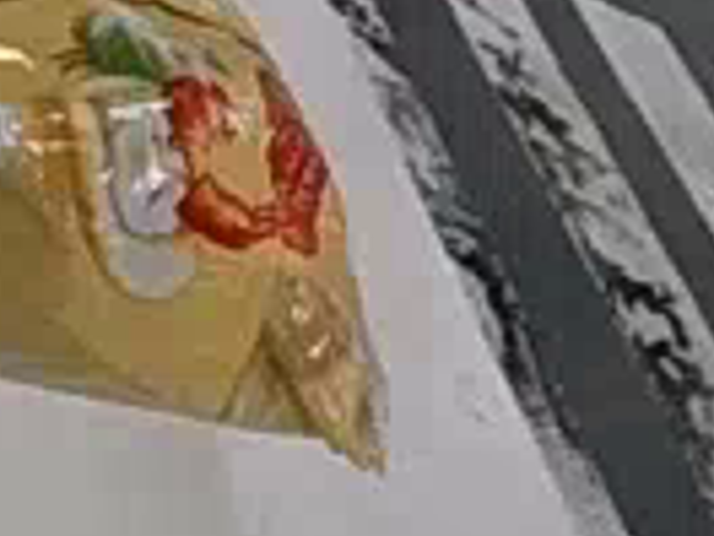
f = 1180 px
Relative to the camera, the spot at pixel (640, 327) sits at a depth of 2.55 m.
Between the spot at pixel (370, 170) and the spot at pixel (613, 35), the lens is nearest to the spot at pixel (370, 170).
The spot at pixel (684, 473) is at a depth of 2.33 m.
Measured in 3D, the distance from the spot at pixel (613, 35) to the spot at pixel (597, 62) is 0.27 m.
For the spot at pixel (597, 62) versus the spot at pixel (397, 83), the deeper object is the spot at pixel (597, 62).
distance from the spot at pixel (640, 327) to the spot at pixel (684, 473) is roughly 0.34 m
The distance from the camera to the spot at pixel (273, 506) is 0.42 m.
